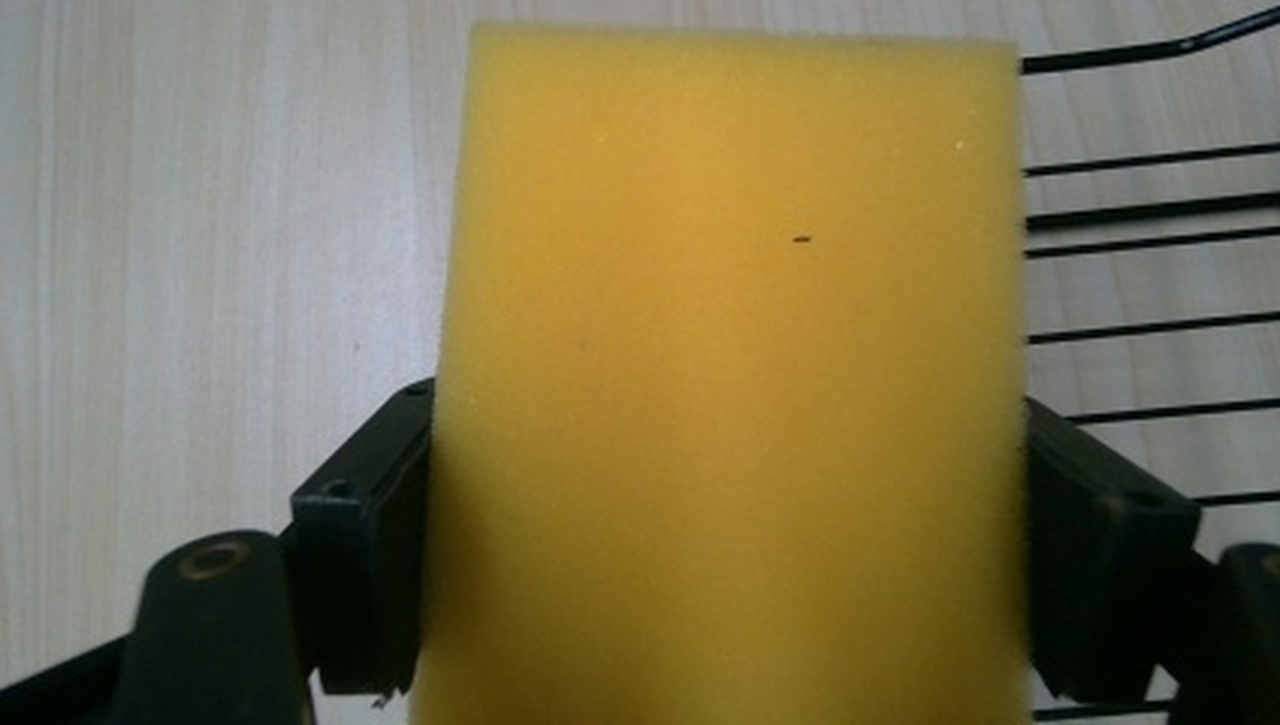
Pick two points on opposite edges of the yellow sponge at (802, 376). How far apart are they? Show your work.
Physical size ≈ 6.8 cm
Opposite edges: (439, 376), (1018, 376)
Apparent size = 1018 - 439 = 579 px
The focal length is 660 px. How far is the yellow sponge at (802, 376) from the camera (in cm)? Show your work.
Distance from the camera = focal length · physical size / apparent size = 660 · 6.8 / 579 = 7.8 cm
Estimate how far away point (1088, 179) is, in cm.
17.4
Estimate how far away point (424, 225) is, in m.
0.181
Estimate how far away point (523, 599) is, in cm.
7.4
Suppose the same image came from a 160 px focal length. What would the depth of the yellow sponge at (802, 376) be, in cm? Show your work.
Distance from the camera = focal length · physical size / apparent size = 160 · 6.8 / 579 = 1.9 cm
